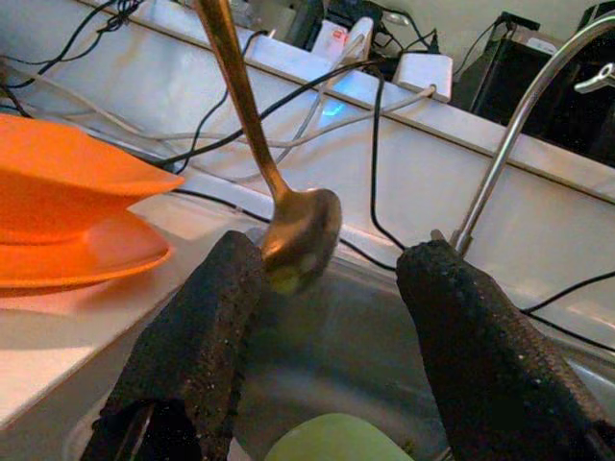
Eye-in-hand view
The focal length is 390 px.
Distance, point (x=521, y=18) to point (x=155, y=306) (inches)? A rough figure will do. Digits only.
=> 33
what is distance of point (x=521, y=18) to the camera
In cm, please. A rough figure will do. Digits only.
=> 74
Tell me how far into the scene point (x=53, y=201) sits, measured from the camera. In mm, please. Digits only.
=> 211
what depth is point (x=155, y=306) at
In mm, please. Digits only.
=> 238
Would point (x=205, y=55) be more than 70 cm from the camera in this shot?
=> No
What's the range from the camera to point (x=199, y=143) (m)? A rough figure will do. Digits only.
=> 0.56
